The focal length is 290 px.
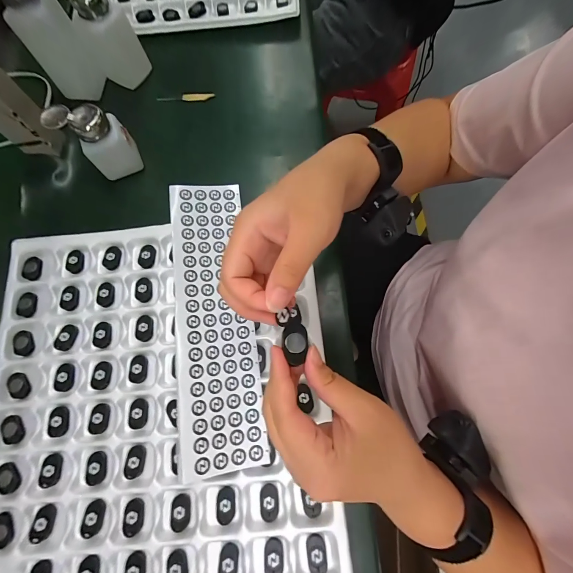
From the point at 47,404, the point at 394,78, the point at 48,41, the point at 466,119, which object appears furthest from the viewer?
the point at 394,78

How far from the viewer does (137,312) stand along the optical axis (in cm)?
32.2

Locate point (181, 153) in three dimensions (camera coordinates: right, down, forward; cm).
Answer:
(-20.6, -26.1, 56.0)

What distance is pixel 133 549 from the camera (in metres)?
0.260

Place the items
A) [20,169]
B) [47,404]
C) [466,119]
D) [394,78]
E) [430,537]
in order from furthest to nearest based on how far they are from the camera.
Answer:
[394,78]
[20,169]
[47,404]
[466,119]
[430,537]

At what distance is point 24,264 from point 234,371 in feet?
0.940

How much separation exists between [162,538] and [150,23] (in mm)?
666

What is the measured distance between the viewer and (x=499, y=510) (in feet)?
0.814

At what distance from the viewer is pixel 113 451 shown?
284 mm

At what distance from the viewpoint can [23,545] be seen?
0.263m

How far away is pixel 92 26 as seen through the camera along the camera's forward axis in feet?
1.166

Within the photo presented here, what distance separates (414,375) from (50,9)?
0.615 metres

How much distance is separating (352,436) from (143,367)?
235 mm

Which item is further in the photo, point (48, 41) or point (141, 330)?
point (48, 41)

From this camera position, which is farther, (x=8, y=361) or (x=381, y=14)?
(x=381, y=14)

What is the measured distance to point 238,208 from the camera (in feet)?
1.124

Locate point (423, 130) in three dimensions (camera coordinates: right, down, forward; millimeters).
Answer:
(140, -159, 292)

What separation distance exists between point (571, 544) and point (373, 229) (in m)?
0.244

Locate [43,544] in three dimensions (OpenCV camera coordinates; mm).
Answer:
(-224, 238, 264)

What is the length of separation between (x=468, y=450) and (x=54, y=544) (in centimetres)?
37.3

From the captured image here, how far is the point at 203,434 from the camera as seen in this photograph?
26.9 centimetres

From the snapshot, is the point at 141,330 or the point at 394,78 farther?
the point at 394,78

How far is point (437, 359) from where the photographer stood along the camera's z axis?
0.287m
